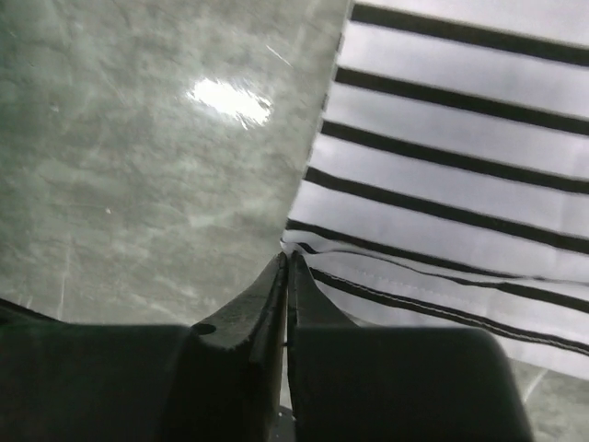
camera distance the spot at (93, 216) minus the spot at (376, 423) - 0.130 m
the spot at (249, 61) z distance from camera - 0.120 m
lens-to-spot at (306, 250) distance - 0.148 m
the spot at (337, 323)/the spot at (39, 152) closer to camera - The spot at (337, 323)
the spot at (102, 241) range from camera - 0.164 m
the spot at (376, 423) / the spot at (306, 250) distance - 0.119 m
